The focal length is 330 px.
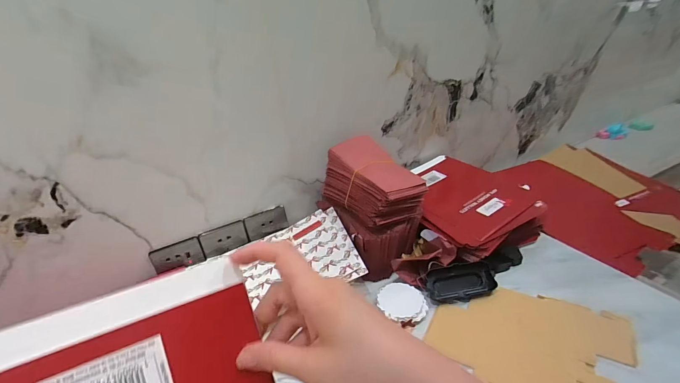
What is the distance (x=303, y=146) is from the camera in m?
0.665

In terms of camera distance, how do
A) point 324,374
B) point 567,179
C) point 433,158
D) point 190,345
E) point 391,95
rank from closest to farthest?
point 324,374 < point 190,345 < point 391,95 < point 433,158 < point 567,179

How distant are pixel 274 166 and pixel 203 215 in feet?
0.521

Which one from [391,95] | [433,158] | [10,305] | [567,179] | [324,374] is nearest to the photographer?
[324,374]

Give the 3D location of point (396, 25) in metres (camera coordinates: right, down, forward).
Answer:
(0.109, -0.319, 0.641)

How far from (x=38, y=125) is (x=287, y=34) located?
389 millimetres

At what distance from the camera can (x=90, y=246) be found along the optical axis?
54.1 centimetres

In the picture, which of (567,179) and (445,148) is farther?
(567,179)

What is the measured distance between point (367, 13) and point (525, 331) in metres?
0.588

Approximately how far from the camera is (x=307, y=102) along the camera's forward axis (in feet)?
2.115

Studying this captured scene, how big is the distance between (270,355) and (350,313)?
0.209ft

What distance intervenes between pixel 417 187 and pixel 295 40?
334 millimetres

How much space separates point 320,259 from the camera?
57.3cm

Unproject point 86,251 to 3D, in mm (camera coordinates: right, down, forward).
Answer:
(-413, 97, 541)

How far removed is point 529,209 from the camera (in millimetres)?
604

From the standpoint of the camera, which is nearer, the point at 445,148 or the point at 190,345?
the point at 190,345

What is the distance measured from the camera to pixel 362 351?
210mm

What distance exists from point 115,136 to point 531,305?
2.245 ft

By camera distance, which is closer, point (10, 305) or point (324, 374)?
point (324, 374)

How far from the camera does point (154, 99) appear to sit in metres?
0.510

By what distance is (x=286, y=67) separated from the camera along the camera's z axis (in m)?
0.601

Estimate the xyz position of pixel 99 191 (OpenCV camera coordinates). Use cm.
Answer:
(-37.5, 0.0, 51.9)

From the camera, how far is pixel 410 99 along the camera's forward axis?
73.4 cm
